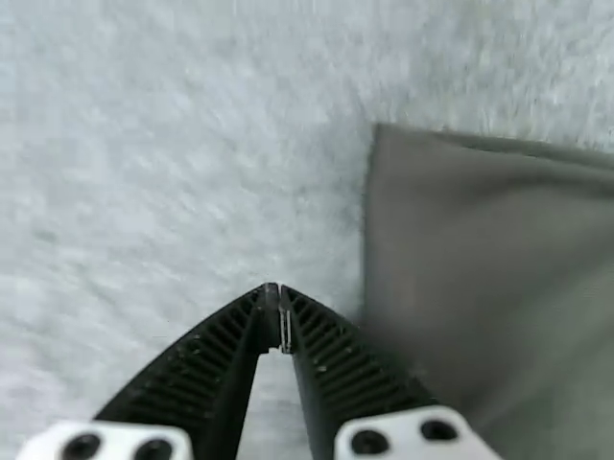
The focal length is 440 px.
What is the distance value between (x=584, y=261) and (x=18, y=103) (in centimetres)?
23.9

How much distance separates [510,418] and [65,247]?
0.203 metres

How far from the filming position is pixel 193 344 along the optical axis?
10.1 cm

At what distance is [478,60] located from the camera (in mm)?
182

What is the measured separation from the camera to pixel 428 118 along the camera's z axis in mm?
183

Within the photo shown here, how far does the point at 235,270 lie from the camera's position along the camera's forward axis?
18.2 centimetres

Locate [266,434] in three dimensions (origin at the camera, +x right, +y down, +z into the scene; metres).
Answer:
(-0.013, 0.091, 0.191)

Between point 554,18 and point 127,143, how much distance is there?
0.183 meters

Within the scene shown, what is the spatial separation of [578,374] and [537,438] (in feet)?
0.112

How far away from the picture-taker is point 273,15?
6.78 inches

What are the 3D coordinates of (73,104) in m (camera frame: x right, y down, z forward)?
(-0.085, -0.046, 0.169)

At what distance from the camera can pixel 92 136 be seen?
171mm

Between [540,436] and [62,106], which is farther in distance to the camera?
[540,436]

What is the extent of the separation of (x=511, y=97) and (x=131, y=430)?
0.186 metres

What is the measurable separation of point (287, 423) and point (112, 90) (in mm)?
155

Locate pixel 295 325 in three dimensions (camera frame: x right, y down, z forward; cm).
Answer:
(0.0, 2.6, 11.1)

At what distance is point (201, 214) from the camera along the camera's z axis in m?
0.178

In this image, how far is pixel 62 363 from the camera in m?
0.180

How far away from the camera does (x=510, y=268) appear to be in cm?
18.8
